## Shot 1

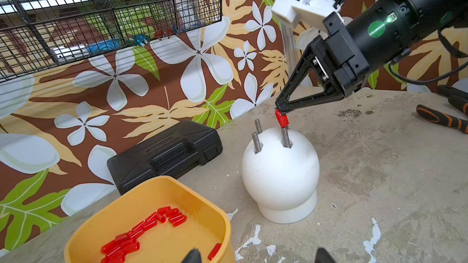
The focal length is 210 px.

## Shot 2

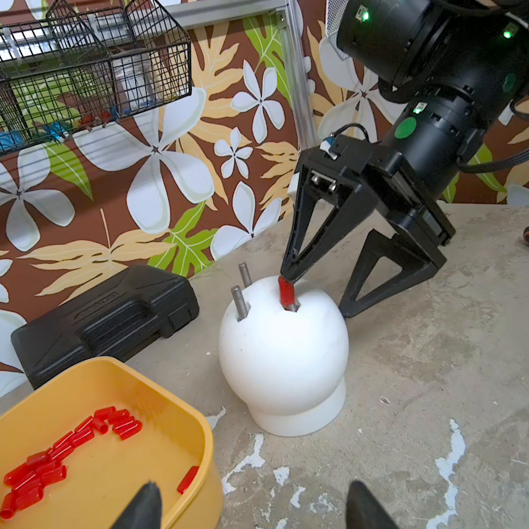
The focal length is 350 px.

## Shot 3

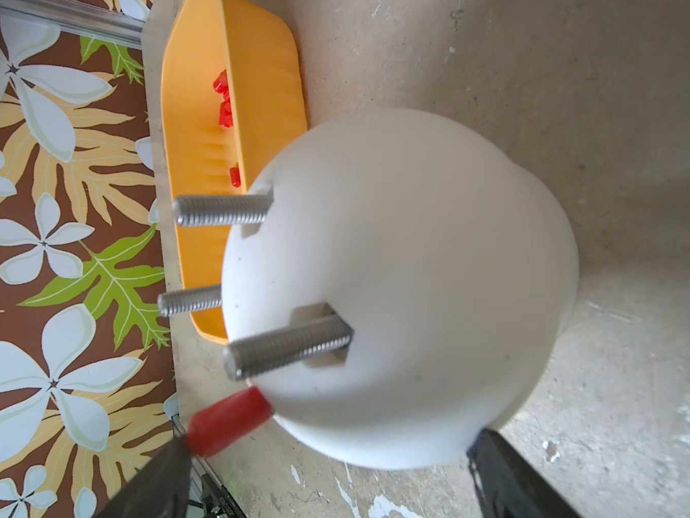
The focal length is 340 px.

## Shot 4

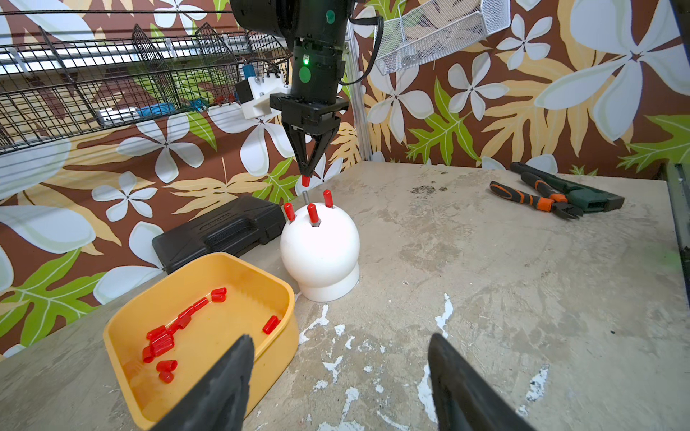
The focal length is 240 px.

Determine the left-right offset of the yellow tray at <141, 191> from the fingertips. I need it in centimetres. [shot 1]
21.1 cm left or so.
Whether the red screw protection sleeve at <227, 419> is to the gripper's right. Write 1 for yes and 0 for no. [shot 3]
0
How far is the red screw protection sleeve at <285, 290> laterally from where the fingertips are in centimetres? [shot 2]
It's 2.3 cm right.
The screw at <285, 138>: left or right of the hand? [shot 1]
From what I can see, right.
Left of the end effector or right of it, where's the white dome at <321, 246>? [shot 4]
I'd say left.
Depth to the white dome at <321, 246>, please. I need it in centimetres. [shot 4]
I'd say 30.8 cm.
